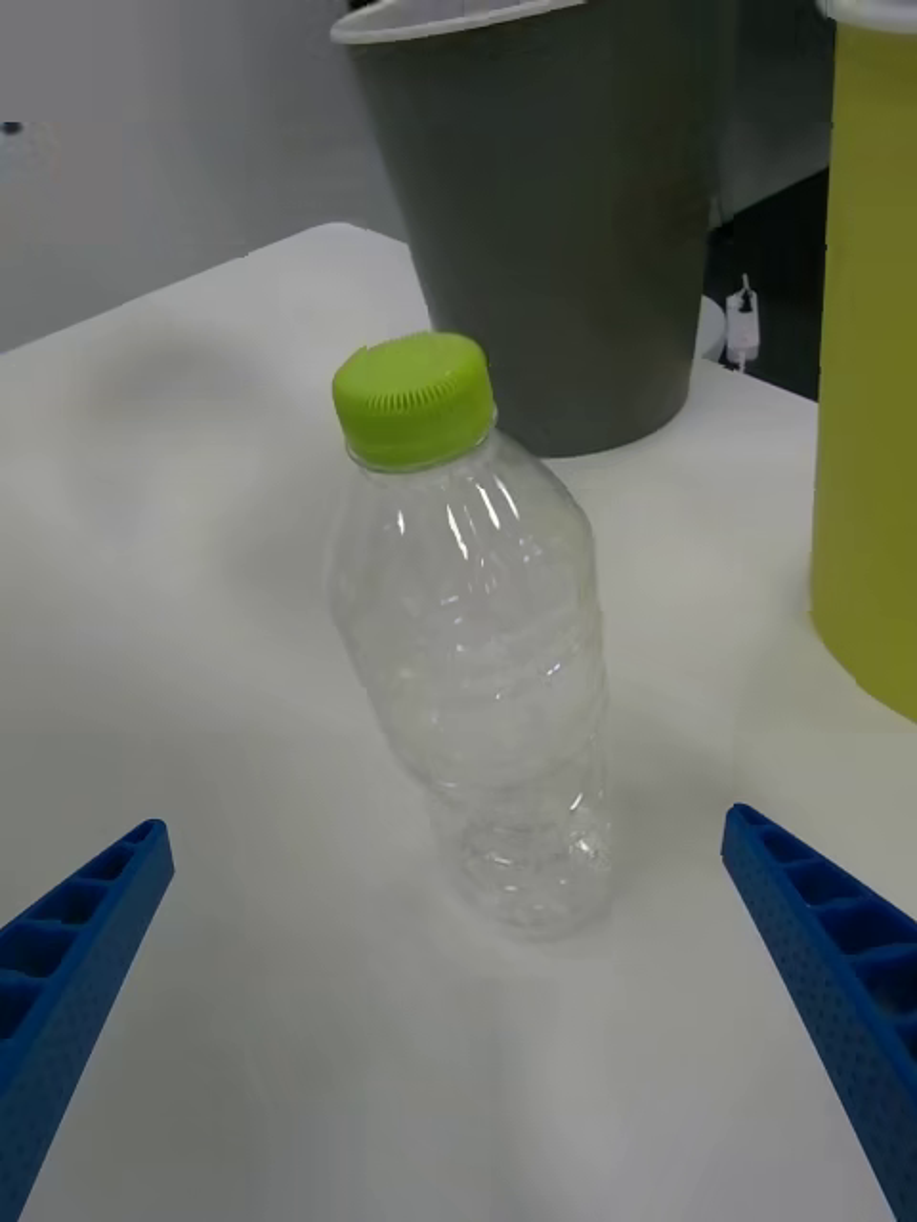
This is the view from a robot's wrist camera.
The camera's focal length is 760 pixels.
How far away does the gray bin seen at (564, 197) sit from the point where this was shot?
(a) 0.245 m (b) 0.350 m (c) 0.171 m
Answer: (b)
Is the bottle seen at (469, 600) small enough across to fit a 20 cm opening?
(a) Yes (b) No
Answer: (a)
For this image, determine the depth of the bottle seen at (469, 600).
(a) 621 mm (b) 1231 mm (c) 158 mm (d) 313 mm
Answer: (c)
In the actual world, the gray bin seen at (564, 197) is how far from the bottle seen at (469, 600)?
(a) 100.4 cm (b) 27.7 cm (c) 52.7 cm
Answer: (b)
